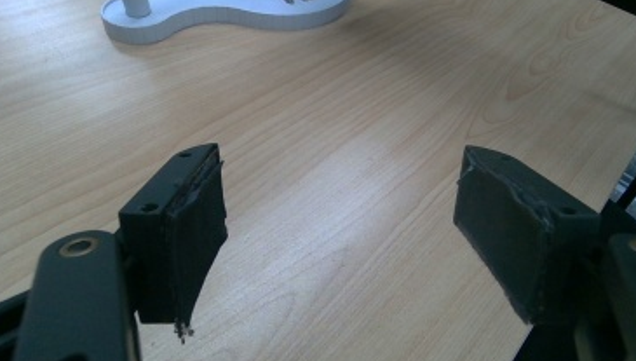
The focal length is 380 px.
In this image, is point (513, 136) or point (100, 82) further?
point (513, 136)

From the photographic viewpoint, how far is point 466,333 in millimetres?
197

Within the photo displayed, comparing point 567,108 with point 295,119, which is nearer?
point 295,119

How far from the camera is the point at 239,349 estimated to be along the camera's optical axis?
0.588 ft

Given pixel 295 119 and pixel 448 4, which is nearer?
pixel 295 119

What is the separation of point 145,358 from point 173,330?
1.6 cm

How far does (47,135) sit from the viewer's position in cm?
24.0

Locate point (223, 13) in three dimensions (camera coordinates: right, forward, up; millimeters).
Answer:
(-84, 334, 150)

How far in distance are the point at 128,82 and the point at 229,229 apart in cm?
14.9

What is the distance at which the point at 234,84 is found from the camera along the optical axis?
0.957ft

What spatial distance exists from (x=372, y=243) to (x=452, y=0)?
33.4 centimetres

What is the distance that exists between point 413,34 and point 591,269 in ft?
1.13

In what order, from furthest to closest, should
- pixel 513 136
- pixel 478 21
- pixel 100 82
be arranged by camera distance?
pixel 478 21 → pixel 513 136 → pixel 100 82

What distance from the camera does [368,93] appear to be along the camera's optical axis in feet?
1.00

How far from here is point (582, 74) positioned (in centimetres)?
36.2

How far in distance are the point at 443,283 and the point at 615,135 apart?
0.735 feet

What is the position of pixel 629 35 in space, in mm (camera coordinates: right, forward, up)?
(351, 422, 163)

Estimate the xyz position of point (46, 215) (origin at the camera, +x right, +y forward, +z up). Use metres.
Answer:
(-0.151, 0.207, -0.019)

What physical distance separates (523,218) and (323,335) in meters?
0.14

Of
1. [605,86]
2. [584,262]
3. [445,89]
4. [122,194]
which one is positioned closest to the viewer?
[584,262]

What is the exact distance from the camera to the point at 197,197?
0.291 feet

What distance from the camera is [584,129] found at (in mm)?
311

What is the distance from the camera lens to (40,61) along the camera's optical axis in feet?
0.92
